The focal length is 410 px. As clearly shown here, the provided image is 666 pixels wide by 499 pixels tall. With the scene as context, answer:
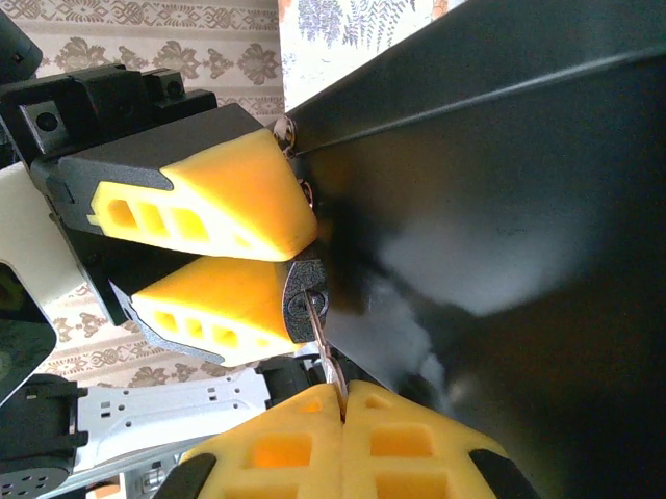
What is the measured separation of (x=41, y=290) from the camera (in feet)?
0.46

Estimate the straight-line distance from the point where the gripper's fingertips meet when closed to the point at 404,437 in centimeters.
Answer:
2.4

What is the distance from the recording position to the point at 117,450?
0.39 m

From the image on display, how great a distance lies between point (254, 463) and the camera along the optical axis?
0.07 metres

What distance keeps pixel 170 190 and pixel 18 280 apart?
0.07m

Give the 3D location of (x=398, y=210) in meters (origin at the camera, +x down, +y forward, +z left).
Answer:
(-0.009, 0.095, -0.014)

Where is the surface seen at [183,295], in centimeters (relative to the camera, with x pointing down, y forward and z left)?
(1.6, 13.6, 5.1)

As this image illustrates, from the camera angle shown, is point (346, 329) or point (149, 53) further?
point (149, 53)

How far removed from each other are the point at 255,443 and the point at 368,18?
42.9 centimetres

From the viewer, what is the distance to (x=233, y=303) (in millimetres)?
132

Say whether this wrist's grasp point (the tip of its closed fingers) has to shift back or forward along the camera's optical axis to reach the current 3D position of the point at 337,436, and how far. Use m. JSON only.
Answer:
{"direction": "back", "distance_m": 0.025}

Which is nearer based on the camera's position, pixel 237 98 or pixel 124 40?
pixel 124 40

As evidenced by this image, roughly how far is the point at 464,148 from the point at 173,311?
106 mm

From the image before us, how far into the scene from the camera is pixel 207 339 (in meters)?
0.14

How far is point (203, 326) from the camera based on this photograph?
0.13m

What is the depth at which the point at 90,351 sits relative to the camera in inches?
28.36

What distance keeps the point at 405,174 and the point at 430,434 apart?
0.05m

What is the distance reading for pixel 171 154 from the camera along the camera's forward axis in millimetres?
107

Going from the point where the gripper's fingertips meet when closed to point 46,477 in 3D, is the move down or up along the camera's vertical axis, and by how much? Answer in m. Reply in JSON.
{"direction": "down", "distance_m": 0.161}

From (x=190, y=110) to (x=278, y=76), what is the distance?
641mm

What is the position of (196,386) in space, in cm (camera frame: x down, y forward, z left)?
(15.3, 45.0, 15.6)

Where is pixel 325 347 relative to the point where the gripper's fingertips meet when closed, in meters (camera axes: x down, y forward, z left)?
(-0.012, 0.006, 0.004)

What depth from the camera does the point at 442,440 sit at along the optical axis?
0.07 m

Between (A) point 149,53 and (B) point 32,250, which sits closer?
(B) point 32,250

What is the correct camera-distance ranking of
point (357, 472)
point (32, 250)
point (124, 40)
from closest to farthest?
1. point (357, 472)
2. point (32, 250)
3. point (124, 40)

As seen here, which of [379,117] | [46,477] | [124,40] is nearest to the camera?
[379,117]

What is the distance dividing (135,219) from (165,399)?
0.37m
